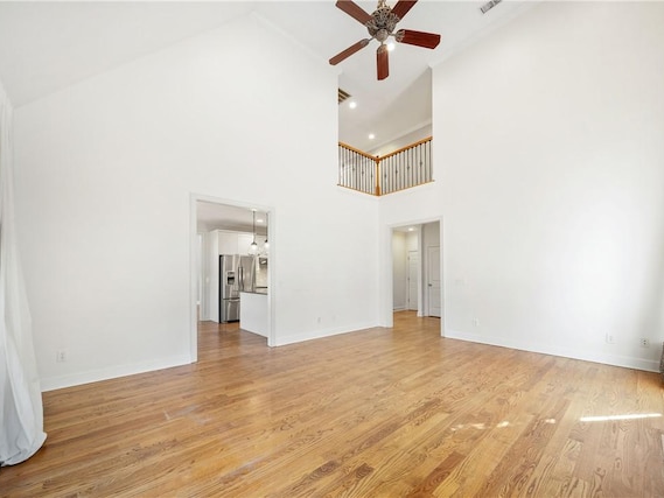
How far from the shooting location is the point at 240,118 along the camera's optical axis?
4.65 m

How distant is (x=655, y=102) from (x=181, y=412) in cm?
642

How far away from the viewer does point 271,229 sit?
495 centimetres

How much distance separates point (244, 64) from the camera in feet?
15.6

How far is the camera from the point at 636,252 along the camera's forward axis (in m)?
3.86

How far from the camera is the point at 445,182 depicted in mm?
5720

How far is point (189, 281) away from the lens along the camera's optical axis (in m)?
4.00

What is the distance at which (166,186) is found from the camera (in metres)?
3.82

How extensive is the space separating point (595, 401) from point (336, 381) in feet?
8.13

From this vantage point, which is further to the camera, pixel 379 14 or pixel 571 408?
pixel 379 14

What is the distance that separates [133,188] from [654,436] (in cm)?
550

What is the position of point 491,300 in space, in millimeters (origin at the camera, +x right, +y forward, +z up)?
(2701, 5075, -874)

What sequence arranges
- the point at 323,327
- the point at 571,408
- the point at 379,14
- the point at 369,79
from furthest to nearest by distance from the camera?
the point at 369,79, the point at 323,327, the point at 379,14, the point at 571,408

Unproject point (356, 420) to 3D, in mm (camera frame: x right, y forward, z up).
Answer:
(197, 2440, -1426)

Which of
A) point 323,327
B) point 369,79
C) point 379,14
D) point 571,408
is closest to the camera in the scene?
point 571,408

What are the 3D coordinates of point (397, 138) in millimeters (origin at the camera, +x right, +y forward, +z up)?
(2007, 9191, 3447)

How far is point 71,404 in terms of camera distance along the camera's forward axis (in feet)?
8.78

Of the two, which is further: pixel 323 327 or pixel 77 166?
pixel 323 327

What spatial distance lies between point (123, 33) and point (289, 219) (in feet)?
10.3

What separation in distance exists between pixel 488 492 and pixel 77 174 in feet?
15.2

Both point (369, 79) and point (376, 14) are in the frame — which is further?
point (369, 79)

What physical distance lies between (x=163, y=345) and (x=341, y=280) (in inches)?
131

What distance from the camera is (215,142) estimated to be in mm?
4322
